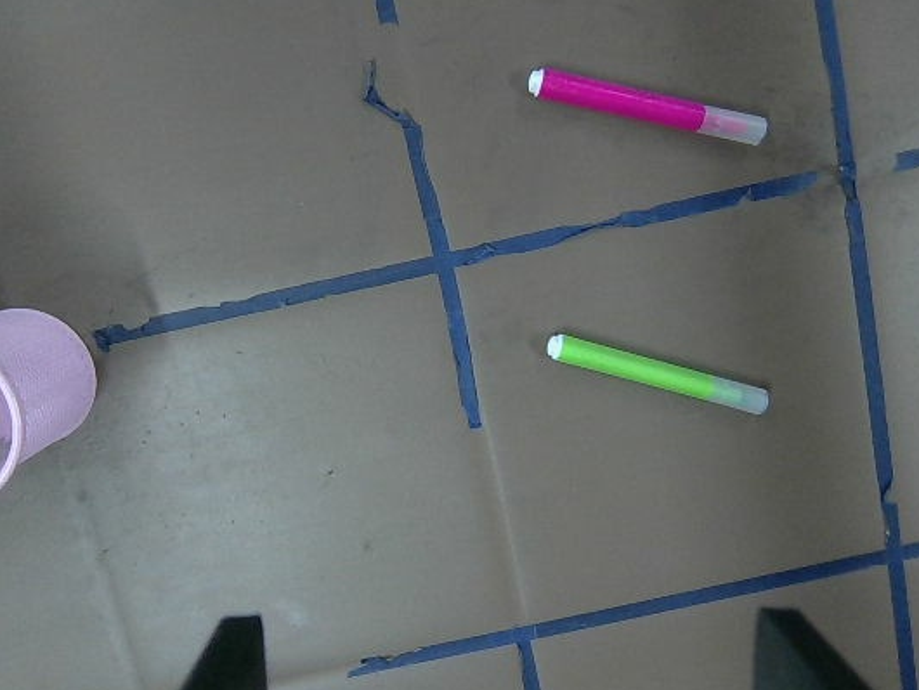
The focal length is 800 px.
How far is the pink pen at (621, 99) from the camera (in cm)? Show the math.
Physical size ≈ 13.5 cm
Endpoints: (529, 79), (766, 131)
Size in the image = √((766 − 529)² + (131 − 79)²) = 243 px
Distance = focal length × physical size ÷ size in the image = 800 × 13.5 ÷ 243 = 44.4 cm
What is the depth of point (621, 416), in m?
0.481
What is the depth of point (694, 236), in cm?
46.4
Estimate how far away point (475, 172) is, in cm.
45.6
